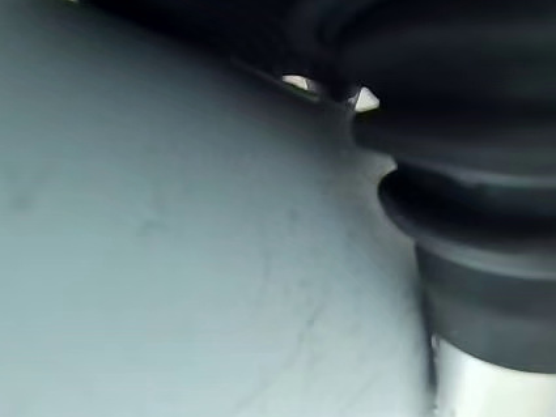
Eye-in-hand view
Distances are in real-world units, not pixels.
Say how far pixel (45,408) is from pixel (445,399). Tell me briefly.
Straight-line distance, pixel (45,408) to pixel (445,399): 6.6 cm.

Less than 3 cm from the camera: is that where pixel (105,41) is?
no

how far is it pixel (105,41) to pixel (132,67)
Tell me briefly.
The estimated distance from pixel (132,67) to pixel (105,41) is 0.6 cm.

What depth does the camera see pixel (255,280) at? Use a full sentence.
From the look of it, pixel (255,280) is 6.5 cm from the camera.

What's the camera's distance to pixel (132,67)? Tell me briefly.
The camera is separated from pixel (132,67) by 6.6 cm.

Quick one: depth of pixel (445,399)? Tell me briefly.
Pixel (445,399) appears at a camera distance of 7.2 cm.

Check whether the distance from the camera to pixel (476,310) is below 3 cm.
no

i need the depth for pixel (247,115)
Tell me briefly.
Pixel (247,115) lies at roughly 7.1 cm from the camera.

